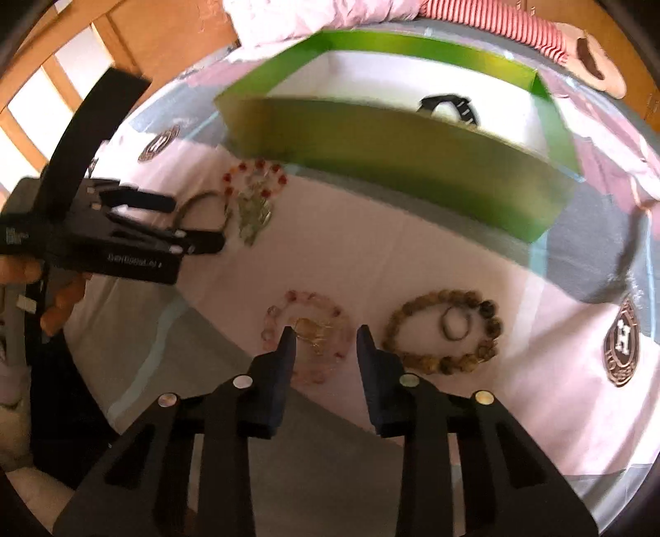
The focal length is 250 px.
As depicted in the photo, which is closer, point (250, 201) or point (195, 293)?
point (195, 293)

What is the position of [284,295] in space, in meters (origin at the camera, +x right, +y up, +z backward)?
(-0.026, -0.017, -0.160)

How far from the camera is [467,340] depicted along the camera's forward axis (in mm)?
128

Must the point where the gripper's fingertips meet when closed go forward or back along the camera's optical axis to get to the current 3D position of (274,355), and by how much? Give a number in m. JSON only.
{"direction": "back", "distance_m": 0.035}

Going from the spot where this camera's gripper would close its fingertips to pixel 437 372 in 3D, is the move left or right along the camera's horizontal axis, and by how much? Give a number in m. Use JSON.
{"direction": "right", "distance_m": 0.061}

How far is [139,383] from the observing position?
5.76 inches

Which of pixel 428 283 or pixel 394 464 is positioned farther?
pixel 428 283

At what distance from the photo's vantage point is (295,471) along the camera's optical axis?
11.2cm

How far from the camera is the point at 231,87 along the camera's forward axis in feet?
0.570

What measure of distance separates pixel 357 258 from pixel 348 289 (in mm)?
22

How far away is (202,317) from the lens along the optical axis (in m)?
0.162

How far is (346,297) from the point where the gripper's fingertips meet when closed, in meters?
0.033

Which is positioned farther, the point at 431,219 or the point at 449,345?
the point at 431,219

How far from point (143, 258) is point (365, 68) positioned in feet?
1.096

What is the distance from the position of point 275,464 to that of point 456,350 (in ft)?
0.412

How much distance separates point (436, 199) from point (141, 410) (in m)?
0.274

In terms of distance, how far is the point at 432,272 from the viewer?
14.8cm

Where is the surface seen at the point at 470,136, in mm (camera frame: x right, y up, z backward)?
(77, 70, -105)

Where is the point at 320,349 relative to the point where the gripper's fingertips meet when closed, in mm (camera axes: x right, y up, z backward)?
(-4, -9, -13)

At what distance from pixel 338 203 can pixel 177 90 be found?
548 millimetres

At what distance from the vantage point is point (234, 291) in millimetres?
167

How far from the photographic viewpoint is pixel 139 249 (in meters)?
0.100

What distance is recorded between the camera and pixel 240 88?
0.598ft

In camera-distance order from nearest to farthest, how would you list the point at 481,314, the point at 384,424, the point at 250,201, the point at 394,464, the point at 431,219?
the point at 384,424
the point at 394,464
the point at 481,314
the point at 431,219
the point at 250,201

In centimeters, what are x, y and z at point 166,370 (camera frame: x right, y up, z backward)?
(-11.7, -7.4, -14.9)

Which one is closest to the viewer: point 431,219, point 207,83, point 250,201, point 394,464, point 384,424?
point 384,424

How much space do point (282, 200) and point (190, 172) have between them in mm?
135
